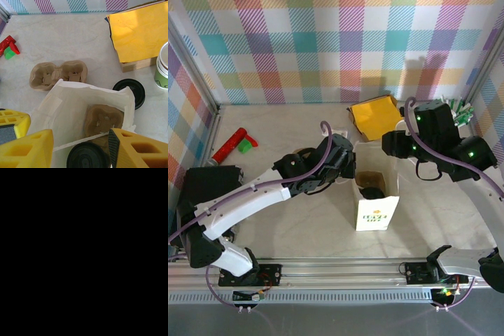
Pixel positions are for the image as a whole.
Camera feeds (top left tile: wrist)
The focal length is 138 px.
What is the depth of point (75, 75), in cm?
49.8
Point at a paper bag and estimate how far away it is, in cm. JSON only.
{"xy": [74, 115], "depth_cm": 33.6}
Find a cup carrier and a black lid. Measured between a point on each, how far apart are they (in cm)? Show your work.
Cup carrier: at (103, 120), depth ≈ 42.0 cm
Black lid: at (87, 155), depth ≈ 28.8 cm
Gap in the image plane ≈ 6.8 cm
Depth gap = 42.0 − 28.8 = 13.2 cm
Distance = √(gap in the image plane² + depth gap²) = √(6.8² + 13.2²) = 14.8 cm
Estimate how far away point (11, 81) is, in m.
0.600
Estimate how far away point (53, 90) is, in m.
0.237
